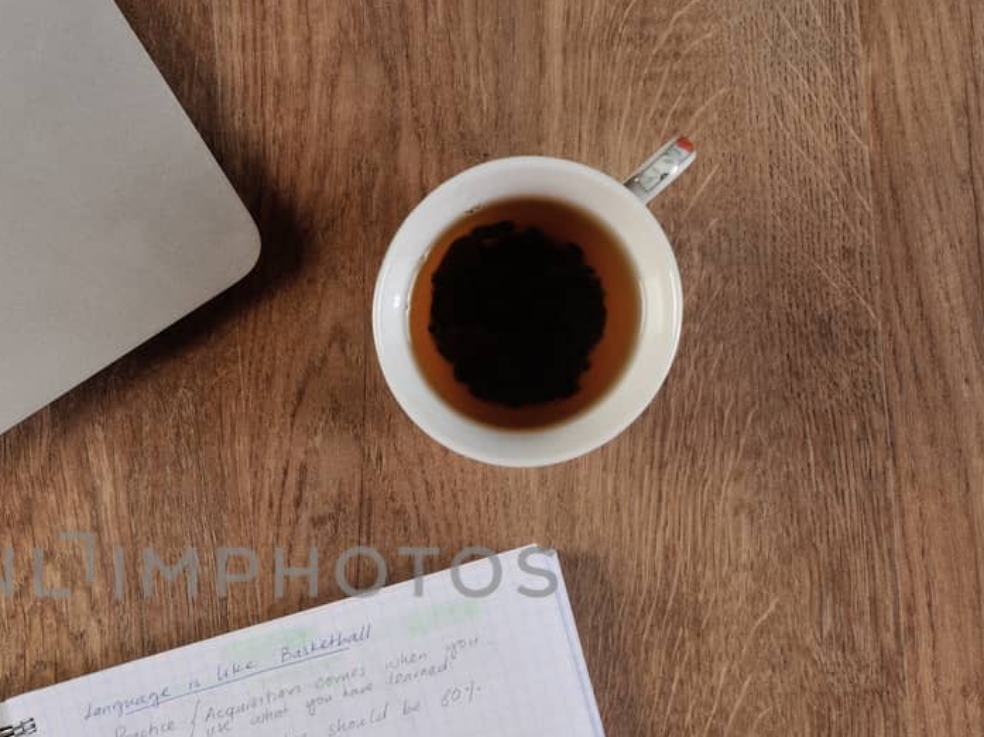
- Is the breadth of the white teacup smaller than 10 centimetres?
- yes
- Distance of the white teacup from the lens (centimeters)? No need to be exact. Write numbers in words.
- fifty-two centimetres
